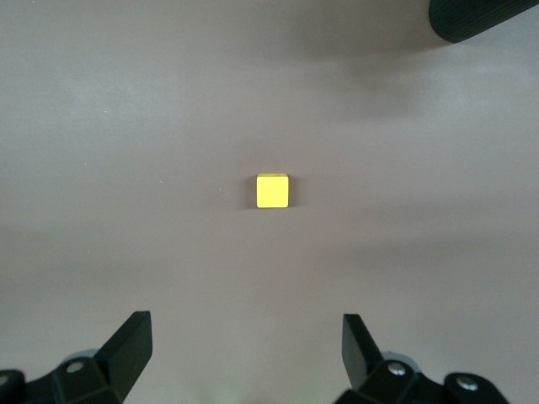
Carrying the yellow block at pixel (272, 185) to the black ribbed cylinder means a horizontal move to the right in the frame.
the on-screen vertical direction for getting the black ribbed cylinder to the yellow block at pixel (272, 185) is down
